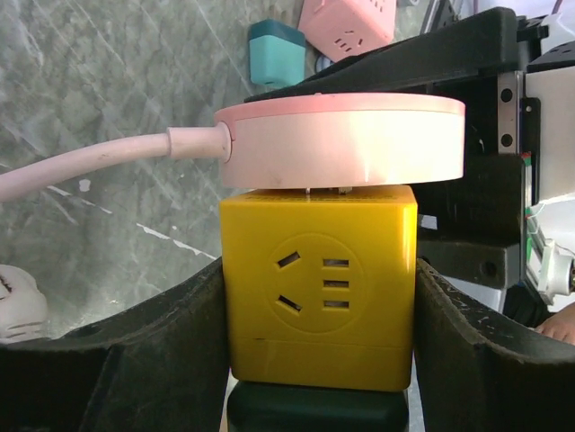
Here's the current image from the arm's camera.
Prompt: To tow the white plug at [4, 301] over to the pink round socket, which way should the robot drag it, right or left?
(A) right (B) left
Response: A

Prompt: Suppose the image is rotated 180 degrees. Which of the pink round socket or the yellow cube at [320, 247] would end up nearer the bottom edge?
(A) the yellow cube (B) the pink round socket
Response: B

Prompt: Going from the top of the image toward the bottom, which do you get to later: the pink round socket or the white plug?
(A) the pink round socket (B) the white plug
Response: B

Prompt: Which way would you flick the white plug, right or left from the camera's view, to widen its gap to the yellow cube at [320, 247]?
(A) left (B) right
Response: A

